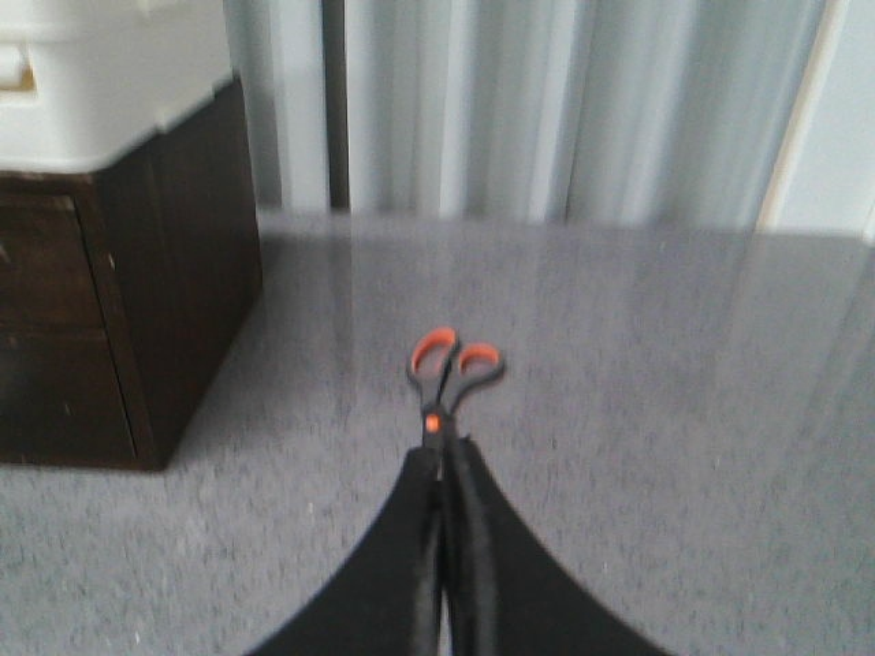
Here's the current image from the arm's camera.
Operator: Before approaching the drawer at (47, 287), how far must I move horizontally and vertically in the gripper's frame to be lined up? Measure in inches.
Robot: Go 8.2 inches to the left and 1.7 inches down.
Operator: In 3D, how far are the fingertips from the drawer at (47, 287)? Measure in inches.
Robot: Around 12.6 inches, I'd say.
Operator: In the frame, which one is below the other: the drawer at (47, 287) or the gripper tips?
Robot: In the frame, the gripper tips are below the drawer at (47, 287).
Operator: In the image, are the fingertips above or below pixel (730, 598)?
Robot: The fingertips appear above pixel (730, 598) in the image.
